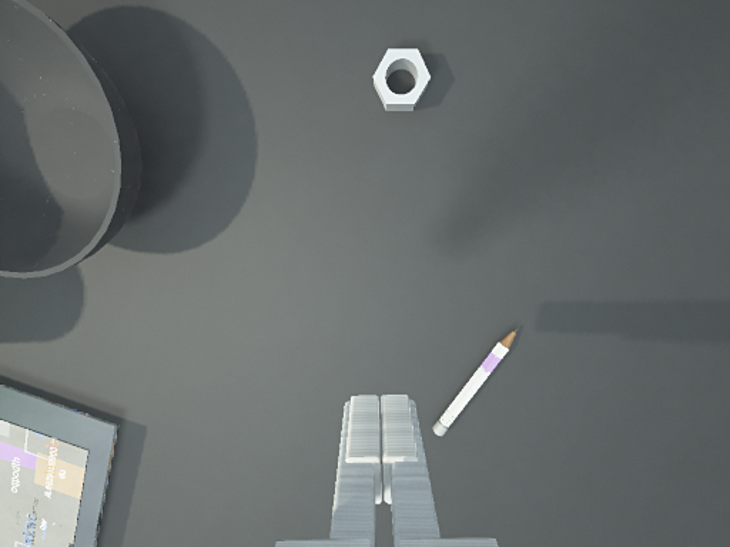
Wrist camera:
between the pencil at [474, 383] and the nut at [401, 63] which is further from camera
The pencil
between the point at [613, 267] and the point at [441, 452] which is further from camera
The point at [441, 452]
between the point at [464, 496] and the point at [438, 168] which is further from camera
The point at [464, 496]
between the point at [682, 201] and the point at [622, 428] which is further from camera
The point at [622, 428]
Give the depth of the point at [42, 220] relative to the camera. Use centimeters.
Roughly 19.8 centimeters
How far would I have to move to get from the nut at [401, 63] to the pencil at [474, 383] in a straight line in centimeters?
Roughly 19.4 centimeters
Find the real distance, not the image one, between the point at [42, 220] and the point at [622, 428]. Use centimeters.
Roughly 40.1 centimeters
